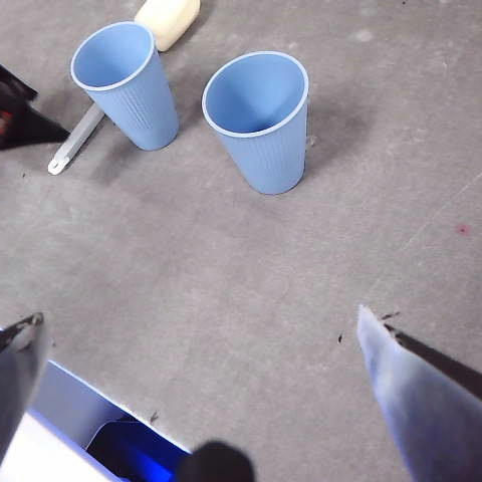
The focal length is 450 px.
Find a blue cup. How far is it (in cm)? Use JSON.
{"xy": [116, 65], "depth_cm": 45.5}
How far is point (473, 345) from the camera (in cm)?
32.9
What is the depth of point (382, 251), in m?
0.378
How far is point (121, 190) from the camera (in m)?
0.490
